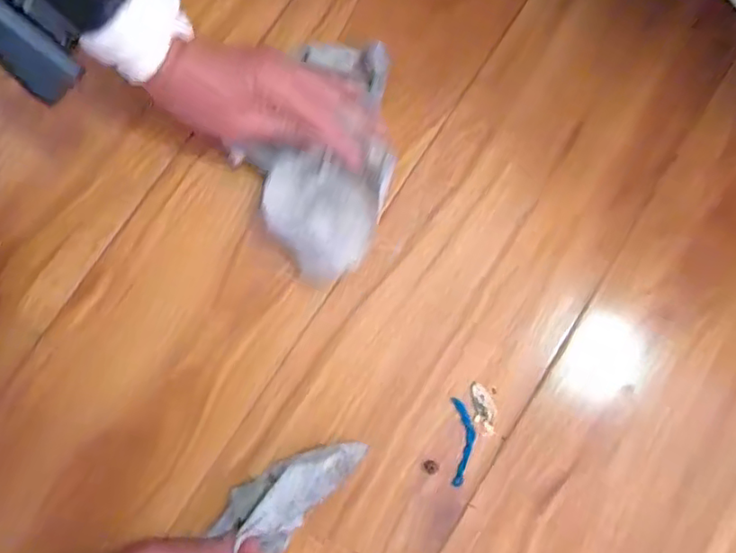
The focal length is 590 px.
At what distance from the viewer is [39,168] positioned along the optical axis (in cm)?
42.2

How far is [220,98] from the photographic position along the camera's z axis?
14.53 inches

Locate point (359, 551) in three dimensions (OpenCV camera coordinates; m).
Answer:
(-0.005, 0.173, 0.371)

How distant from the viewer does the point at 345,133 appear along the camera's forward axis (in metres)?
0.386

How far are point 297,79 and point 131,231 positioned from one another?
0.160m

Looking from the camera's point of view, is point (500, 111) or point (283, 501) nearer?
point (283, 501)

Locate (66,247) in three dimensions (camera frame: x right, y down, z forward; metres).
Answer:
(-0.212, -0.021, 0.414)

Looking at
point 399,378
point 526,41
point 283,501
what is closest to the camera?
point 283,501

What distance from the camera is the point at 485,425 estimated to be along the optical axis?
1.252 ft

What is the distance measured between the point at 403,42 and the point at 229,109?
160 mm

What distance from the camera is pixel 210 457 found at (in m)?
0.373

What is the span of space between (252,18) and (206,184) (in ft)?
0.476

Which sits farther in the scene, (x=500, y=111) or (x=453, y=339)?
(x=500, y=111)

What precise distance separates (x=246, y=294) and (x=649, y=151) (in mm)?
295

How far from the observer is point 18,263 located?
0.408 meters

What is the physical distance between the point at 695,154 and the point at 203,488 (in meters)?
0.393

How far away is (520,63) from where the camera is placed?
1.436 ft

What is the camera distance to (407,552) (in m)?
0.370

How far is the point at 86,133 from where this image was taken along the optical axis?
425 mm

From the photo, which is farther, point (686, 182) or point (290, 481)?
point (686, 182)

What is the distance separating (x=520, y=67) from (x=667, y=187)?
5.34 inches

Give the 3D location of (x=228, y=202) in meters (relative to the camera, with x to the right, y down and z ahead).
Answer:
(-0.098, -0.052, 0.414)

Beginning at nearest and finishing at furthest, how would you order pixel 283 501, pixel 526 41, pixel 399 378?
1. pixel 283 501
2. pixel 399 378
3. pixel 526 41
